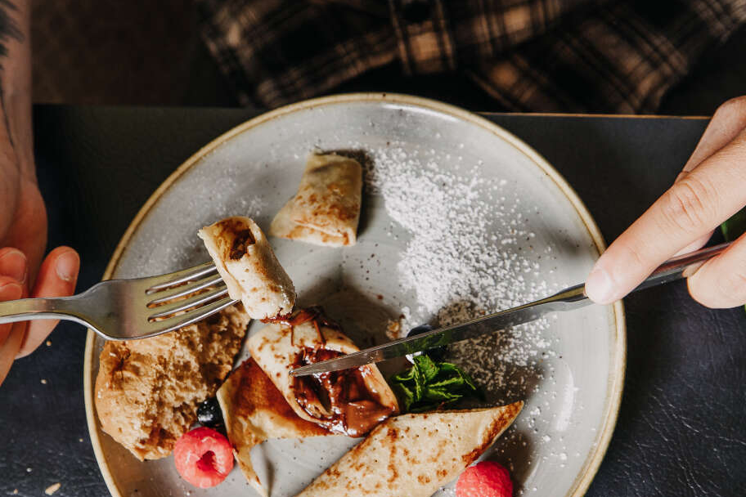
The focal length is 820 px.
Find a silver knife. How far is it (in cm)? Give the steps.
Location: (505, 315)
Endpoints: (296, 375), (730, 245)
Span in pixels = √((730 − 296)² + (375 − 245)²) = 453 px
Real span ≈ 20.9 cm
Depth = focal length × real span / span in pixels = 820 × 20.9 / 453 = 37.8 cm
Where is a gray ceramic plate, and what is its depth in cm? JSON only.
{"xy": [395, 268], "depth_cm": 42.4}
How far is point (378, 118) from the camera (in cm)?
43.0
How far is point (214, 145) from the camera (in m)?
0.430
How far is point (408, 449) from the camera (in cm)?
40.5
